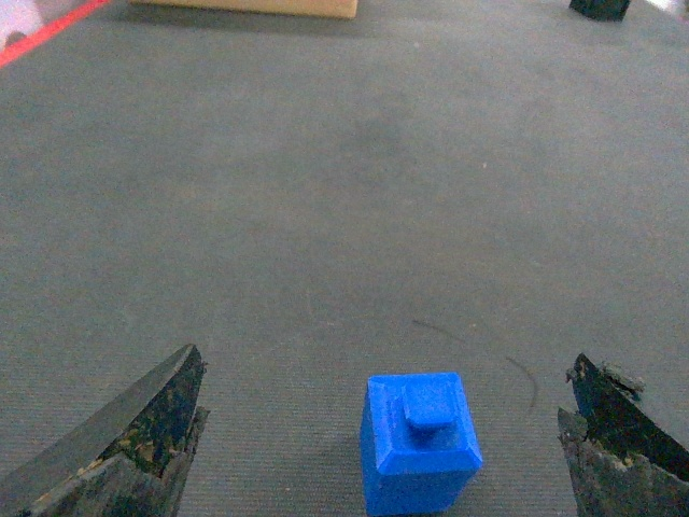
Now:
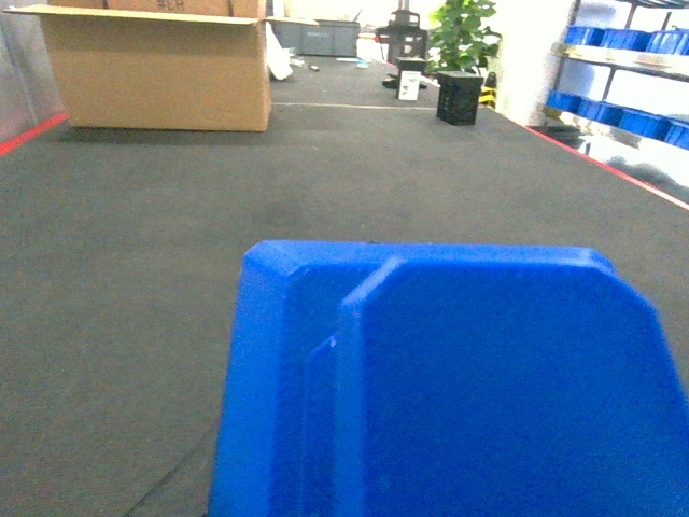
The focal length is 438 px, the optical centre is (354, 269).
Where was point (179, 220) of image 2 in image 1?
[249, 137]
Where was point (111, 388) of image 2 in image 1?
hidden
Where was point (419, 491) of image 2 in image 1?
on the gripper
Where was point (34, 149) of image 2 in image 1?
[88, 29]
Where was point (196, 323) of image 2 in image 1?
[269, 299]
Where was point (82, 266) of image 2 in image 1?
[132, 197]
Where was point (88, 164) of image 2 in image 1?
[147, 53]
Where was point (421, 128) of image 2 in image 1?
[551, 23]
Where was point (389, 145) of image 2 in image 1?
[510, 46]
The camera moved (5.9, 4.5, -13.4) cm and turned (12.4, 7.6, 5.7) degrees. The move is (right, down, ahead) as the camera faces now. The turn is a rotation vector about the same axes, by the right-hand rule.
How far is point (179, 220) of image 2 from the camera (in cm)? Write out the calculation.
Same point in image 1: (249, 137)
Lens distortion: small
Without the rotation = (249, 137) rotated by (-12.4, -7.6, -5.7) degrees = (182, 246)
Parallax in y = 246 − 220 = 26 px
Pixels from centre = 246 − 269 = -23 px
Depth = (focal length × move down − pixels from centre × move ahead) ÷ parallax = (438 × 4.5 − (-23) × (-13.4)) ÷ 26 = (1971 − 308.2) ÷ 26 = 1662.8 ÷ 26 = 64.0 cm
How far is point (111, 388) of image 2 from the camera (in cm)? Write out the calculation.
Same point in image 1: hidden, so can't triangulate
Depth by eye ≈ 36.3 cm
